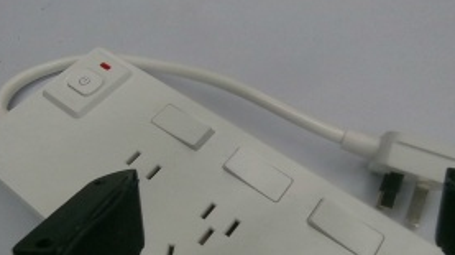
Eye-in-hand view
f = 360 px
(1) After a left-right flip of the image, is the power button at (x=86, y=81) to the left or right of the switch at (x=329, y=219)? Return JSON.
Solution: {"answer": "right"}
(2) If you tore the picture into two strips with a vertical tear separating the power button at (x=86, y=81) from the switch, which strip would the switch be on, the right or left strip? Return JSON.
Solution: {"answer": "right"}
